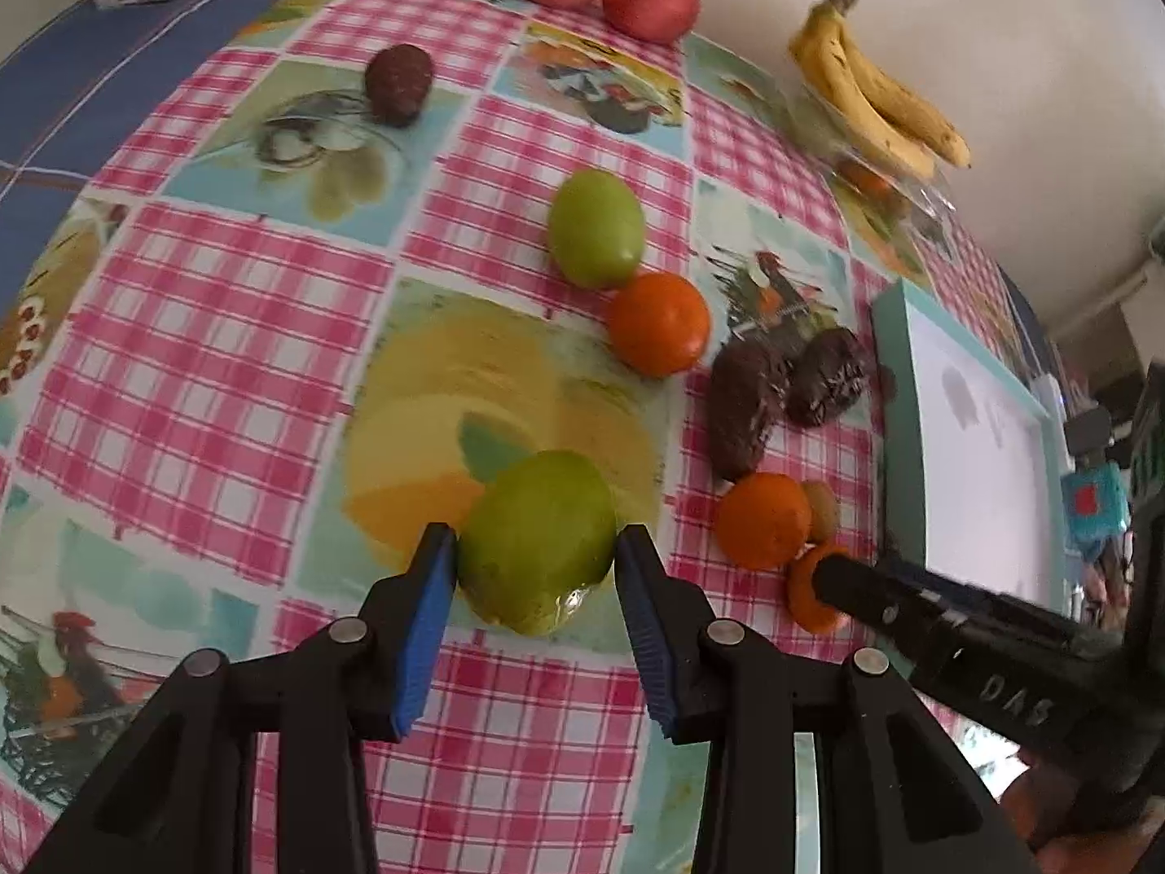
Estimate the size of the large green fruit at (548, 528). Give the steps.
Physical size: about 4.4 cm
Opposite edges: (477, 614), (597, 470)
Size in pixels = sqrt((597 - 477)^2 + (614 - 470)^2) = 187 px
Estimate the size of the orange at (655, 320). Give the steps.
Physical size: about 3.6 cm
Opposite edges: (623, 288), (696, 361)
Size in pixels = sqrt((696 - 623)^2 + (361 - 288)^2) = 103 px
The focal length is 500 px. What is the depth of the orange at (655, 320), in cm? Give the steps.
Distance from the camera = focal length * physical size / size in pixels = 500 * 3.6 / 103 = 17.5 cm
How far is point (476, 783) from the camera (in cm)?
11.7
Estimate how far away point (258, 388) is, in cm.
14.4
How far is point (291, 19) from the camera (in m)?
0.214
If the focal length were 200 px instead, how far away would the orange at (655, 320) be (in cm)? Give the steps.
Distance from the camera = focal length * physical size / size in pixels = 200 * 3.6 / 103 = 7.0 cm
